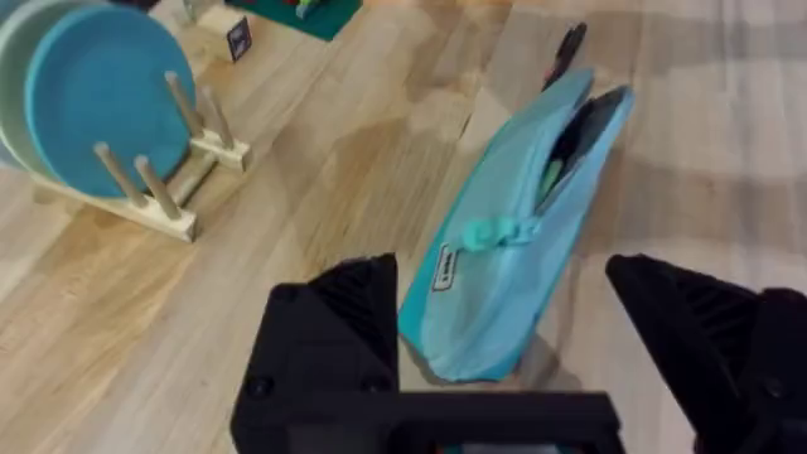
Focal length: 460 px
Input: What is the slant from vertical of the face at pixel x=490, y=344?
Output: 27°.
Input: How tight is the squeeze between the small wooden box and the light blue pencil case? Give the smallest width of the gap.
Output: 0.239 m.
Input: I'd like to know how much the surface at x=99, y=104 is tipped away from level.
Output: 80°.
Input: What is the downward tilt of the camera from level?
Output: 59°.
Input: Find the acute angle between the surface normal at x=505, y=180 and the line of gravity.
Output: 61°.
